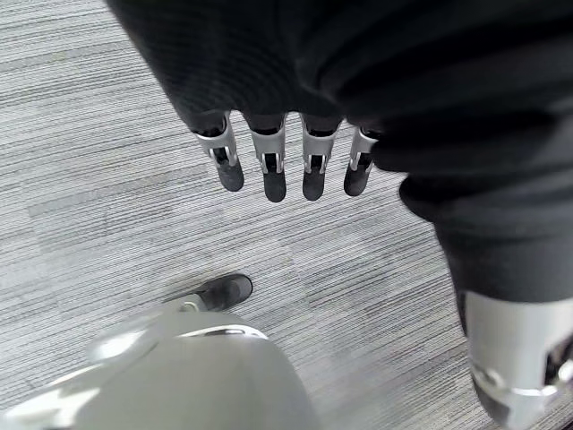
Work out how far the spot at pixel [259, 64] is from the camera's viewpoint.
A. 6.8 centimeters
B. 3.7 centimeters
A
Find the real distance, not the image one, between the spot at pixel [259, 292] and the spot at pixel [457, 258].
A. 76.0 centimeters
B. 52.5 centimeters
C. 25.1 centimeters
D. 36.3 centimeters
B
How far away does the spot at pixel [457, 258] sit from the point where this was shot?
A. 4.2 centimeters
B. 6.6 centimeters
B
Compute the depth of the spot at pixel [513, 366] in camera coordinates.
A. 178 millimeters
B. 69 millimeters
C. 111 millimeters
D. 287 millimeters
B
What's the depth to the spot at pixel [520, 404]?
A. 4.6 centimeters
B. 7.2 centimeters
B
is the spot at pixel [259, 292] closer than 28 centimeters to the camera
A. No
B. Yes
A
